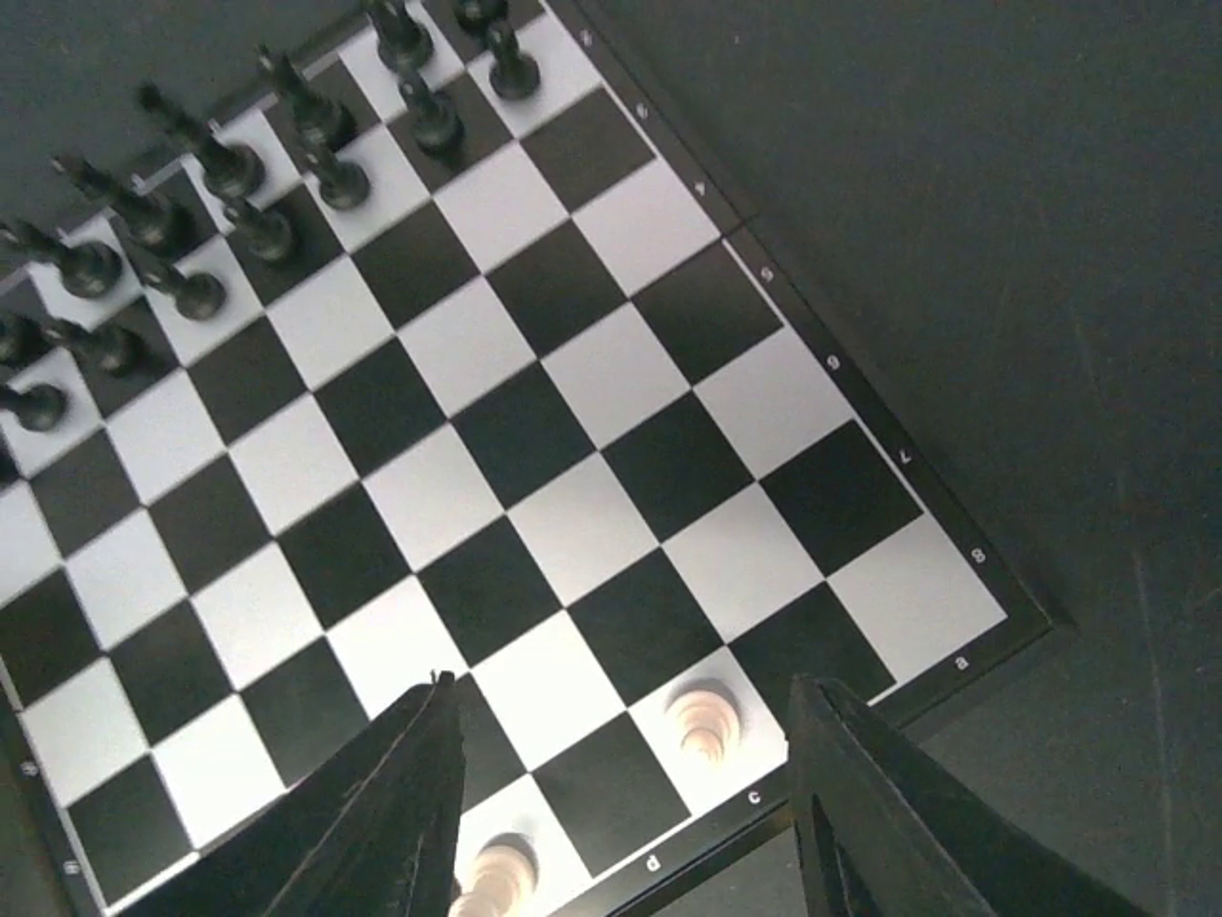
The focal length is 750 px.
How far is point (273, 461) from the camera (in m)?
0.23
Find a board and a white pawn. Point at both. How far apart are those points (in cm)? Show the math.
Board: at (531, 438), depth: about 21.5 cm
White pawn: at (701, 715), depth: about 19.5 cm
Offset across the image: about 8.6 cm
Depth offset = 21.5 - 19.5 = 2.0 cm
Straight-line distance = sqrt(offset across the image^2 + depth offset^2) = sqrt(8.6^2 + 2.0^2) = 8.8 cm
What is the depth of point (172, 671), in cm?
21.9
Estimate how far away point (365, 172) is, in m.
0.23
